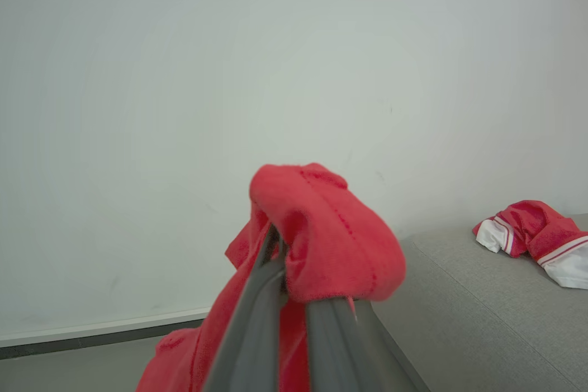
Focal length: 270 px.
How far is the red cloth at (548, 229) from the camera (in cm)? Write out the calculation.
Physical span: about 11.8 cm
Edges: (538, 201), (559, 256)
Apparent span = sqrt((559 - 538)^2 + (256 - 201)^2) = 59 px
Depth = focal length * physical span / apparent span = 270 * 11.8 / 59 = 54.0 cm
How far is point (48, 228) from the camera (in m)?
0.51
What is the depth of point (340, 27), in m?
0.52
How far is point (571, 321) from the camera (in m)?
0.41
